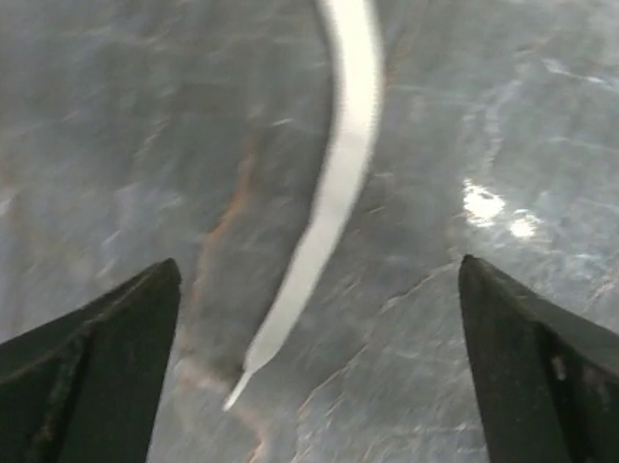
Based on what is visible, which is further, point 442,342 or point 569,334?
point 442,342

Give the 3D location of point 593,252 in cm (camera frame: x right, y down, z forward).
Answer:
(8.5, 0.6, 17.0)

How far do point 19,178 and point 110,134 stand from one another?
3.2cm

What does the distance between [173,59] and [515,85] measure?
9.3 cm

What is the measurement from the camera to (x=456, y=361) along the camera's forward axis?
0.611ft

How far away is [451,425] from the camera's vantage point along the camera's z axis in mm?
196

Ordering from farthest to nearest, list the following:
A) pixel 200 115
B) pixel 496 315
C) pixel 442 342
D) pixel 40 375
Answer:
1. pixel 442 342
2. pixel 200 115
3. pixel 496 315
4. pixel 40 375

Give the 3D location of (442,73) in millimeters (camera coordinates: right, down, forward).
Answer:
(36, -43, 152)

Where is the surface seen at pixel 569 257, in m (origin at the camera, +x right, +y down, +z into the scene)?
(0.078, 0.008, 0.171)

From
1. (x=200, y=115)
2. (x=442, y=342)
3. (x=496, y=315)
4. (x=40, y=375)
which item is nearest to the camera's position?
(x=40, y=375)

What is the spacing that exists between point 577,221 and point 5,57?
0.169m

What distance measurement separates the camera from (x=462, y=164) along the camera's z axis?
162 millimetres

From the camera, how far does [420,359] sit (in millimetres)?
187

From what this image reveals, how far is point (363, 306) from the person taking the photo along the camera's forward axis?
0.181 metres

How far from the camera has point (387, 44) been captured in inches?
5.91

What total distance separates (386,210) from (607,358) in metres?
0.088

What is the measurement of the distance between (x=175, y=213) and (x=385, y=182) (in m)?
0.062

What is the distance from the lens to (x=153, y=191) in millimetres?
170

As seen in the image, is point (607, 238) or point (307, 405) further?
point (307, 405)

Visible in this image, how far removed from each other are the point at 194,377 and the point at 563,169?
13.3 centimetres

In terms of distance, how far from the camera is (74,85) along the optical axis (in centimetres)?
15.9

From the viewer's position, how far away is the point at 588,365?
0.083 meters

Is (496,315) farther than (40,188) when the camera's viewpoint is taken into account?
No
